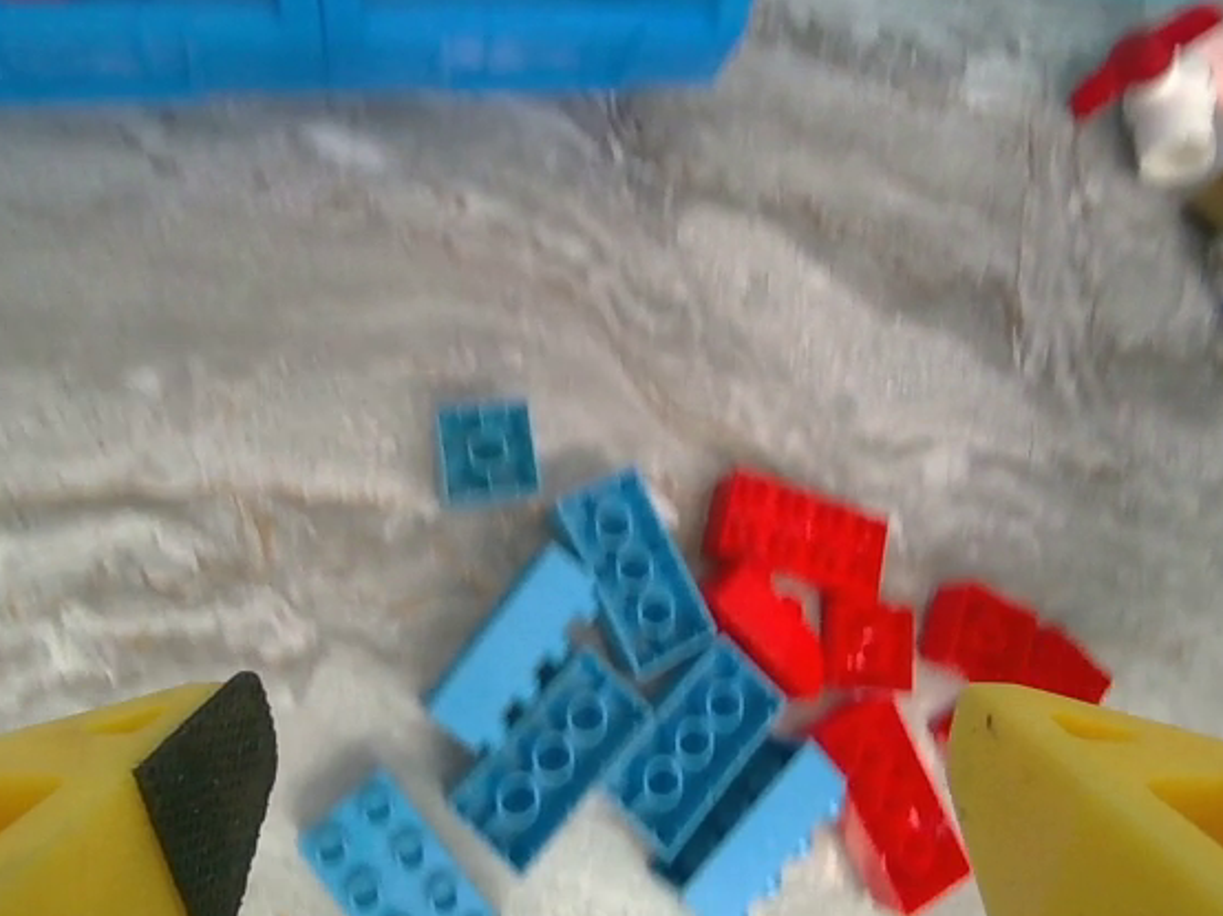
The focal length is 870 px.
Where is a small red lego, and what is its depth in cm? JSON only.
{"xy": [764, 621], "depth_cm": 28.7}
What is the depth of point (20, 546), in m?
0.266
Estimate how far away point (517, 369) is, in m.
0.324
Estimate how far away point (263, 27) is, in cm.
28.0
